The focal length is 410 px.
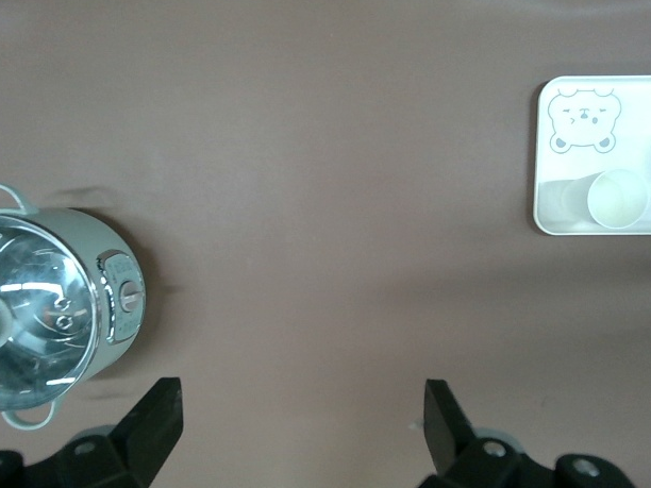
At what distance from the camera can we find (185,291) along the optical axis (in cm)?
62.1

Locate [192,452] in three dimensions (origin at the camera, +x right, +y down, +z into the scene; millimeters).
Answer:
(-211, 329, 646)

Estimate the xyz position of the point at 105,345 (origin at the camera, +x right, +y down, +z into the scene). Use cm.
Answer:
(-27.5, 12.7, 51.5)

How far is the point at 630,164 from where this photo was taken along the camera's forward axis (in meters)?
0.584

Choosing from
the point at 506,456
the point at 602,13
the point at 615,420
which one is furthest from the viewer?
the point at 615,420

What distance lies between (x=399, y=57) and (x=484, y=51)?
0.120 m

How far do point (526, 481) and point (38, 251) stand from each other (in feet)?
2.024

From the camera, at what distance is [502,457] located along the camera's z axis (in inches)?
3.92

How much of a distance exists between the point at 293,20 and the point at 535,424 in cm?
70.0

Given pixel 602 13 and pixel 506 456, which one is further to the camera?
pixel 602 13

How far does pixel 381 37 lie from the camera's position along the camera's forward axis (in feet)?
1.895

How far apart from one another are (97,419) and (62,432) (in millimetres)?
62

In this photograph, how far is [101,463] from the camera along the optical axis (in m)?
0.098

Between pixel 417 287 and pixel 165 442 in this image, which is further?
pixel 417 287

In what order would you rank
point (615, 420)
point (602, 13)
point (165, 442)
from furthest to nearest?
1. point (615, 420)
2. point (602, 13)
3. point (165, 442)

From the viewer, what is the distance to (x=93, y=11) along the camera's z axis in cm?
58.5

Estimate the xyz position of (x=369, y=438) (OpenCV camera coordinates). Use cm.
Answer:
(6.9, 30.2, 63.5)

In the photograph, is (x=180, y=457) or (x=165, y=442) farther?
(x=180, y=457)

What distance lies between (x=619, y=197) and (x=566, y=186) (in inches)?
3.12

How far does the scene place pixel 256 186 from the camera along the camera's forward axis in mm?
603

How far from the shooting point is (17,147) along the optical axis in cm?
60.7

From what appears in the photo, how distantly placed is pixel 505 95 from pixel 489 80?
31mm

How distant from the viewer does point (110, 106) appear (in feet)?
1.960
